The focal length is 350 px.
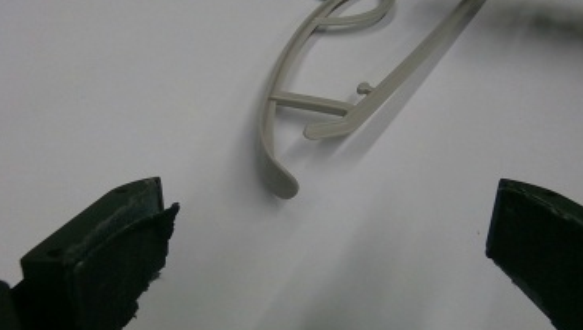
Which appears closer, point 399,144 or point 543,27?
point 399,144

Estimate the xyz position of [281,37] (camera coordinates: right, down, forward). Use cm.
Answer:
(-0.9, -10.6, 28.7)

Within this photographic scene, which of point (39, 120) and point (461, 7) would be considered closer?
point (39, 120)

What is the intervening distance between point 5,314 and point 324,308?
0.399 ft

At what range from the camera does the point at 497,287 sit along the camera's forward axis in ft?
0.53

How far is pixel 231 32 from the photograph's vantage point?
0.940 ft

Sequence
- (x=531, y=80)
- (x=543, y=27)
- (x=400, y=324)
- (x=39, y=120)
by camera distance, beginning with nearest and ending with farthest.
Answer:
1. (x=400, y=324)
2. (x=39, y=120)
3. (x=531, y=80)
4. (x=543, y=27)

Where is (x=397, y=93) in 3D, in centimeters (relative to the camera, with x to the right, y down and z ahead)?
(7.7, -5.2, 25.0)

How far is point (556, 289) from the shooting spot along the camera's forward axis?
0.240 ft

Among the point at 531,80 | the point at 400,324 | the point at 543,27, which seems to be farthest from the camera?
the point at 543,27

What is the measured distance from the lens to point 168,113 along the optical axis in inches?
8.77

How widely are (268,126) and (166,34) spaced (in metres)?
0.14

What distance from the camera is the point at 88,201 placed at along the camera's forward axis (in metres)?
0.18

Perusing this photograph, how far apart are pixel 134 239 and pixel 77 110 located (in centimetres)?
18.5

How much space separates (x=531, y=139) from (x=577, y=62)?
0.12m

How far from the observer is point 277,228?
175 millimetres

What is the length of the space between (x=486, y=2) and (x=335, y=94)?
224mm

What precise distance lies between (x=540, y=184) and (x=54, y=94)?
31.3 centimetres

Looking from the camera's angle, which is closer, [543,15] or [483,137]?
[483,137]

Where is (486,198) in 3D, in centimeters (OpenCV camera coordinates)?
(11.2, 1.9, 19.5)

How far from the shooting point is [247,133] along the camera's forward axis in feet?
0.71

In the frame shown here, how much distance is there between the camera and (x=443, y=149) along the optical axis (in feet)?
0.71

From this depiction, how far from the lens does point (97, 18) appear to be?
28.8 cm
